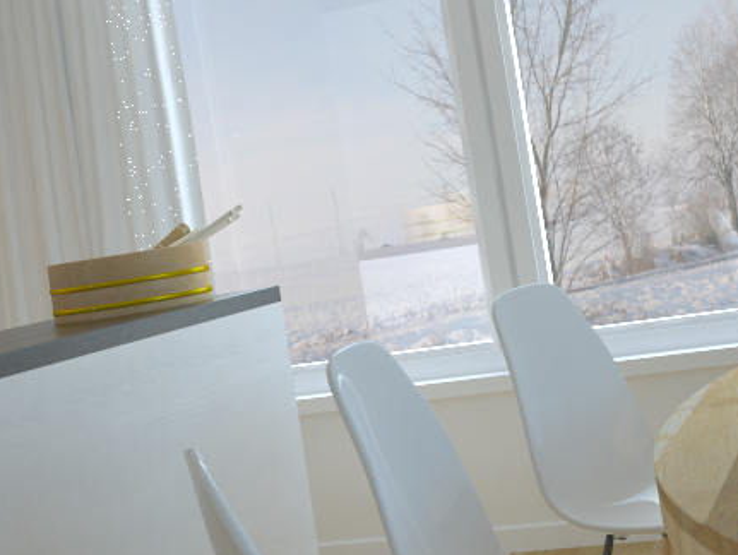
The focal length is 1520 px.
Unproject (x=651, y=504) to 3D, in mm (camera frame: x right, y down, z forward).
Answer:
(548, 436, 2980)

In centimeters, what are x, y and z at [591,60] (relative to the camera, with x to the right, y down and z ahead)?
(69, -67, 463)

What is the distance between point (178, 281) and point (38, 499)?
0.92 m

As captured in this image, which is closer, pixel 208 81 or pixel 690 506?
pixel 690 506

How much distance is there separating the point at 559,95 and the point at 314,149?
0.83 metres

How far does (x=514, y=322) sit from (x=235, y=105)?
2.27 meters

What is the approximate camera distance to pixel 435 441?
243cm

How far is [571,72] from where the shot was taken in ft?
15.3

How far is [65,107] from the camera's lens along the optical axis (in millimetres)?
5046

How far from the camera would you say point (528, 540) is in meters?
4.73

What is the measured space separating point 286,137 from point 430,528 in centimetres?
280

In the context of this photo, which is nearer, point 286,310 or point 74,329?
point 74,329

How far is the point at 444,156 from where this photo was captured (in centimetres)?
481

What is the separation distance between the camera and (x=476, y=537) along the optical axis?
2438mm

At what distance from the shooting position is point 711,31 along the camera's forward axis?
4503mm

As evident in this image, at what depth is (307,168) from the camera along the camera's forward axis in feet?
16.3

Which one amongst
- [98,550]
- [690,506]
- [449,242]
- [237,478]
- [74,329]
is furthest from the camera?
[449,242]

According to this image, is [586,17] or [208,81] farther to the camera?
[208,81]

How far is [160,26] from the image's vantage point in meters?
4.95

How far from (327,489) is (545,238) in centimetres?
106

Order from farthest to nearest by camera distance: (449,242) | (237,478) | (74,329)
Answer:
1. (449,242)
2. (237,478)
3. (74,329)

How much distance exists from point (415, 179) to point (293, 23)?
0.66 m

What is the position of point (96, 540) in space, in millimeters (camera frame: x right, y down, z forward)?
(-499, 478, 2885)
